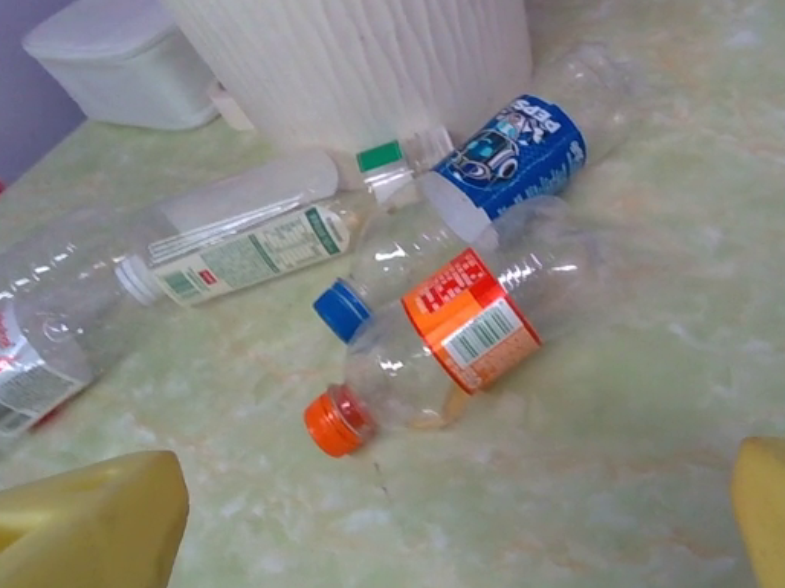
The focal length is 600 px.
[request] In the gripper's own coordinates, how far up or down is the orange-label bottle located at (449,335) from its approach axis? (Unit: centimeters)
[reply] Down: 7.1 cm.
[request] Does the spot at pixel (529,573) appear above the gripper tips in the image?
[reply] No.
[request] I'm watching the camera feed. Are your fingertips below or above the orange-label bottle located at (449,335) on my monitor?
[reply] Below.
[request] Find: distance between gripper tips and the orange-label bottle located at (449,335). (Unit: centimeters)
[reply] About 16.2 cm.
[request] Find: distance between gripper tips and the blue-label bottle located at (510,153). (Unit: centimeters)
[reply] About 24.7 cm.
